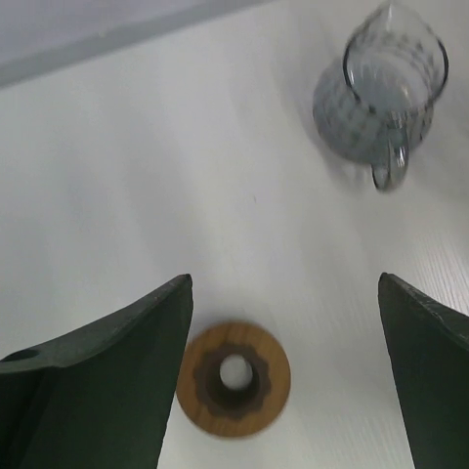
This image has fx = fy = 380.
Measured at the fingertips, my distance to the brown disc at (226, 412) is 22.6 cm.
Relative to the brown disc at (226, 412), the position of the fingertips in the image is higher.
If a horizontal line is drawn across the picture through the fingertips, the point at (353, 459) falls below it.
